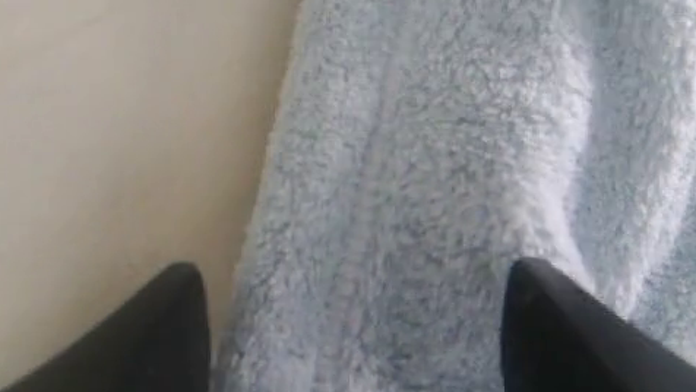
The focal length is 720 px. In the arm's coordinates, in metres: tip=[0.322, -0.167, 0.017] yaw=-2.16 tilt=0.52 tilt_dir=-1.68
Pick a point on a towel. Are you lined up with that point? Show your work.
Towel: pixel (373, 129)
Going straight down, the gripper lands at: (318, 310)
Gap right in the picture: about 0.014 m
Gap up in the picture: about 0.033 m
Picture right, in the arm's axes = (cos(yaw), sin(yaw)) = (cos(-2.16), sin(-2.16)) = (-0.556, -0.831)
Picture up, in the arm's axes = (-sin(yaw), cos(yaw)) = (0.831, -0.556)
Move = gap right * picture right + gap up * picture up = 0.014 * (-0.556, -0.831) + 0.033 * (0.831, -0.556) = (0.020, -0.030) m
New position = tip + move = (0.322, -0.167) + (0.020, -0.030) = (0.342, -0.197) m
Distance to move = sqrt(0.020^2 + (-0.030)^2) = 0.036 m
Lined up (within 0.02 m)? 0.036 >= 0.02, so no
